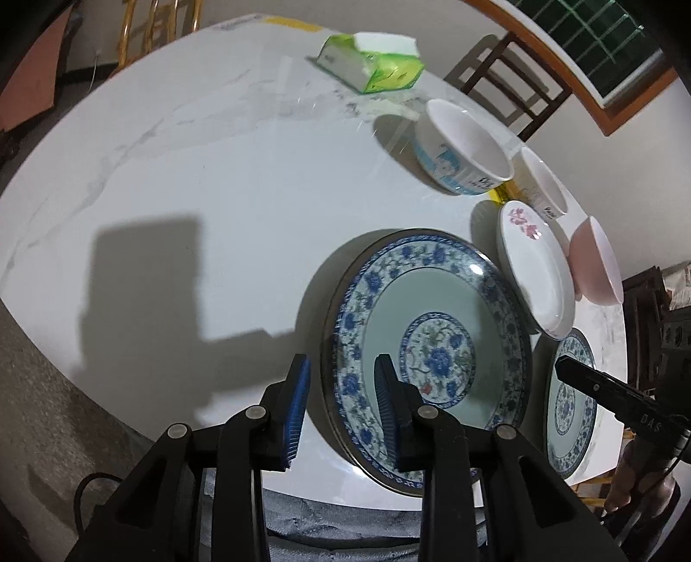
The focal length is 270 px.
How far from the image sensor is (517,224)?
0.903ft

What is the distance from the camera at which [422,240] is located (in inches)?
7.52

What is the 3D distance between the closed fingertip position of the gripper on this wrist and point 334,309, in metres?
0.032

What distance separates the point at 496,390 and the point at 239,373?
0.656ft

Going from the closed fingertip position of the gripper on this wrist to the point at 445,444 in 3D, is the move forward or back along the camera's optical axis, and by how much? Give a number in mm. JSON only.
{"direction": "back", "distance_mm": 69}

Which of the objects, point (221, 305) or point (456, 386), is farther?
point (456, 386)

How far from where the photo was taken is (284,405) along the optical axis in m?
0.083

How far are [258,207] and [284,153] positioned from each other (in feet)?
0.205

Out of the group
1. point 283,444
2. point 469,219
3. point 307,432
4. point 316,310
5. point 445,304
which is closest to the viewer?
point 283,444

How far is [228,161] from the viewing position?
18.1 centimetres

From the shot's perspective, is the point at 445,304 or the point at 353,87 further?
the point at 353,87

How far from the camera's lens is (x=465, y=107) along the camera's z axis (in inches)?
15.31

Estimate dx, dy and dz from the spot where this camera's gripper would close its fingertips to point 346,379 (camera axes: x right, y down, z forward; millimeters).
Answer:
(1, 14, 16)

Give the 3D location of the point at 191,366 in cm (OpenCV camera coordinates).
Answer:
(-8.9, 4.2, 13.3)

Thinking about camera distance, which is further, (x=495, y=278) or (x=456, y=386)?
(x=495, y=278)

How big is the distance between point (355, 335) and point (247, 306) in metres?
0.068

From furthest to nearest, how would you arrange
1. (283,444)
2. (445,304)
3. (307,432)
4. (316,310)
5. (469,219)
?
(469,219) → (445,304) → (316,310) → (307,432) → (283,444)

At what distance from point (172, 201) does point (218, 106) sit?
0.419ft

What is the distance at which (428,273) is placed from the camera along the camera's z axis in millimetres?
197

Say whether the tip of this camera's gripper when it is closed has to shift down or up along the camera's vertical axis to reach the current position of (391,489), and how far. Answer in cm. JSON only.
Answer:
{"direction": "down", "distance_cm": 8.0}

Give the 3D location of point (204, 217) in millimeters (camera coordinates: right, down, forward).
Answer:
(-98, -53, 161)

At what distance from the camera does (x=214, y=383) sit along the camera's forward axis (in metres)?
0.135

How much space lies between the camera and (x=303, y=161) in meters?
0.204

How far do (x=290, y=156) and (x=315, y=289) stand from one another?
0.121m

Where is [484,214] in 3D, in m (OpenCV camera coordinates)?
(0.164, -0.093, 0.270)

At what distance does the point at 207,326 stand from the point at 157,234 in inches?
3.00

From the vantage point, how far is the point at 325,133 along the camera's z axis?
22.4cm
